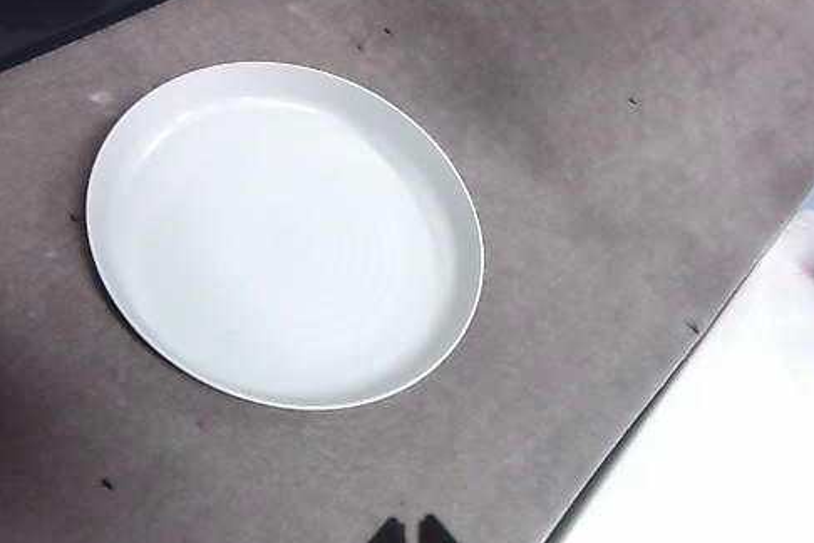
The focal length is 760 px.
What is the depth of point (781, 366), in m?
0.449
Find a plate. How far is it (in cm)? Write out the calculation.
Position in the image: (287, 237)
Edges: (89, 235), (479, 235)
Apparent size = 479 - 89 = 390 px
Actual size ≈ 18.7 cm
Depth = focal length · actual size / apparent size = 760 · 18.7 / 390 = 36.4 cm
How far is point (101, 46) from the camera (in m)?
0.381
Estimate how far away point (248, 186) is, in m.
0.373
